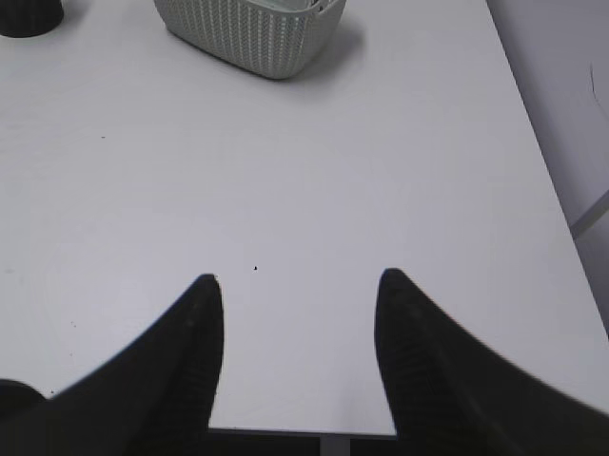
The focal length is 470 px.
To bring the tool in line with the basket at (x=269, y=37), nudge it left.
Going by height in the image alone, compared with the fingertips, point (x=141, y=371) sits lower.
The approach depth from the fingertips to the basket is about 382 millimetres.
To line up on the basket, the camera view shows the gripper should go up.
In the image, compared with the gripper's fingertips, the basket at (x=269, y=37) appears higher.
